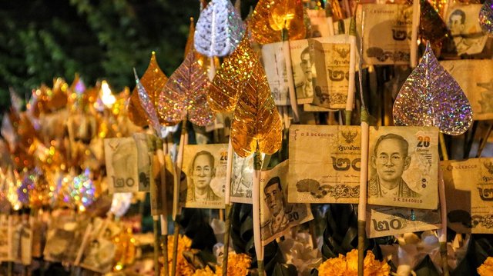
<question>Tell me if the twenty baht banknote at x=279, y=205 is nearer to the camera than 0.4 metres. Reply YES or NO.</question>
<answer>NO.</answer>
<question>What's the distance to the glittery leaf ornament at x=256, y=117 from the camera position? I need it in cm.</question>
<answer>84.9 centimetres or so.</answer>
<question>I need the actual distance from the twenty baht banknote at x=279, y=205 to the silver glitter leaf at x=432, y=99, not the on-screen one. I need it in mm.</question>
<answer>approx 174 millimetres</answer>
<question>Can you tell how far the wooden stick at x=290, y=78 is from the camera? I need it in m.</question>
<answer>The wooden stick at x=290, y=78 sits about 0.944 metres away.</answer>
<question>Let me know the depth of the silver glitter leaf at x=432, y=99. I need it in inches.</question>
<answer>Roughly 33.7 inches.</answer>
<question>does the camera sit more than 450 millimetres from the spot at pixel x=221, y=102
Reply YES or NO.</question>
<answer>YES.</answer>
